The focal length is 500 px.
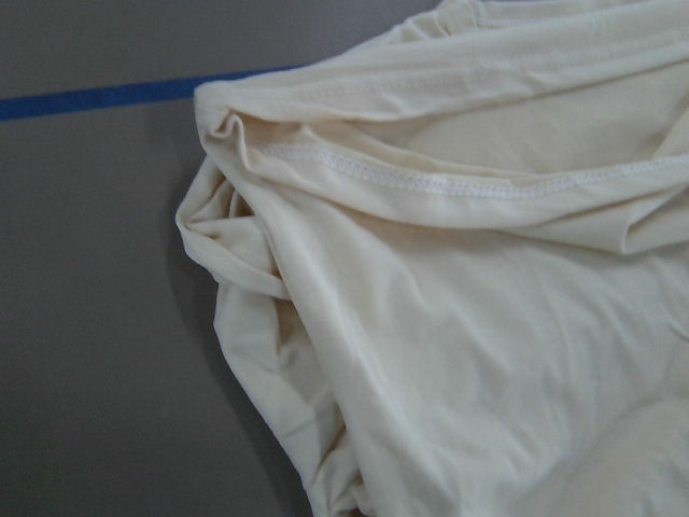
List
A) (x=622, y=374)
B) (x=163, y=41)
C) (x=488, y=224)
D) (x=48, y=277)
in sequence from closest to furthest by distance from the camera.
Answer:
(x=48, y=277)
(x=163, y=41)
(x=488, y=224)
(x=622, y=374)

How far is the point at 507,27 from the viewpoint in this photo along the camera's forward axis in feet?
0.77

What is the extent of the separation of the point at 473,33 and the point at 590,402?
18.1 cm

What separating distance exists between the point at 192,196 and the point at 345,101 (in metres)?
0.07

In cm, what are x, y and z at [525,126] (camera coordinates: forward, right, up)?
(23.9, 8.6, 6.4)

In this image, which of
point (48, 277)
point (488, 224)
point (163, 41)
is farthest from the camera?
point (488, 224)

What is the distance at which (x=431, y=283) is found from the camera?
0.709ft

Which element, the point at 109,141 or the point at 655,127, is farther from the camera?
the point at 655,127

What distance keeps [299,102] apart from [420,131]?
0.06 meters

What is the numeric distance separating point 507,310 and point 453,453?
0.07 metres

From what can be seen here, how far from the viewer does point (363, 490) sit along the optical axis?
186mm

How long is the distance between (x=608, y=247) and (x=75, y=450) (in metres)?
0.24

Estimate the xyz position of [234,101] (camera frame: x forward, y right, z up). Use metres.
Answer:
(0.181, -0.040, 0.058)

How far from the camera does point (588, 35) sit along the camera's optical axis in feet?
0.79

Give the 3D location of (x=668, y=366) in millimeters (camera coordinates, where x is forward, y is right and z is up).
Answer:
(250, 162, -53)

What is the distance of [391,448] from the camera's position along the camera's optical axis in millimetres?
186

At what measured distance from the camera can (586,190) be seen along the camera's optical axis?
0.23 m

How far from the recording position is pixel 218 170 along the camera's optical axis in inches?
7.20

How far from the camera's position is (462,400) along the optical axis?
213mm

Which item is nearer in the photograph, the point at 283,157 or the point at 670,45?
the point at 283,157

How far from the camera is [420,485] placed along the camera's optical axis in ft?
0.62

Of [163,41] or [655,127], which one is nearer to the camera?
[163,41]

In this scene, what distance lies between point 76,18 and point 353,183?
0.405 feet
